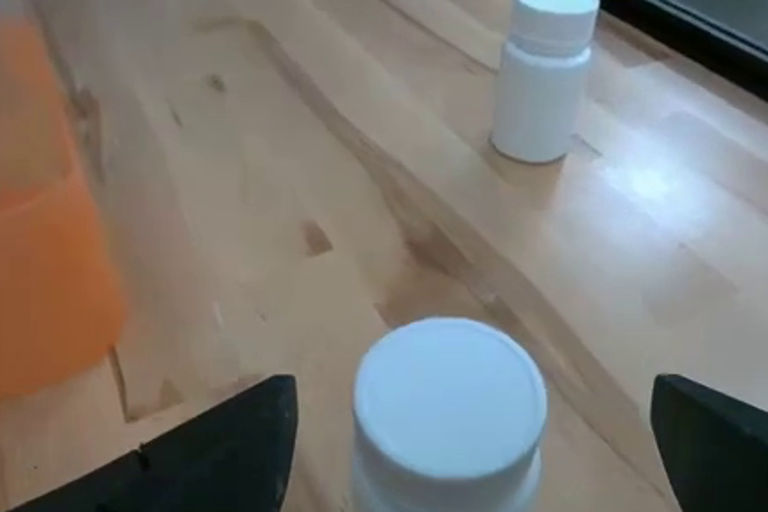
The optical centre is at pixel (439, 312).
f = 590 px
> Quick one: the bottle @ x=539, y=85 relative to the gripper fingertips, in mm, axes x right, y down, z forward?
(35, -116, 143)
